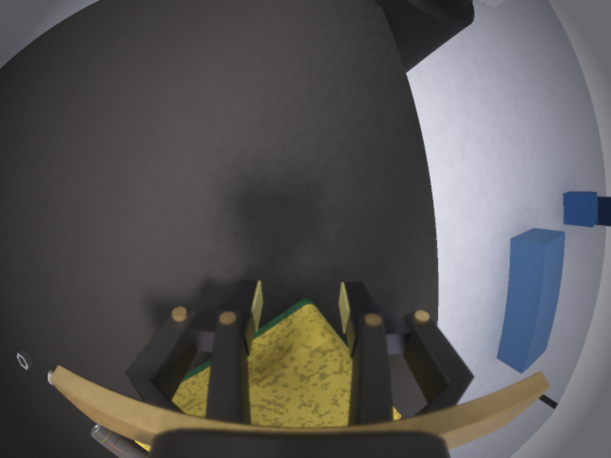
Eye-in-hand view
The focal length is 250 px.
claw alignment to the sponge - 0.5 cm to the left and 1.9 cm down
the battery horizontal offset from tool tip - 11.7 cm to the left
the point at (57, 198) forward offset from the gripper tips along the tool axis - 1.4 cm
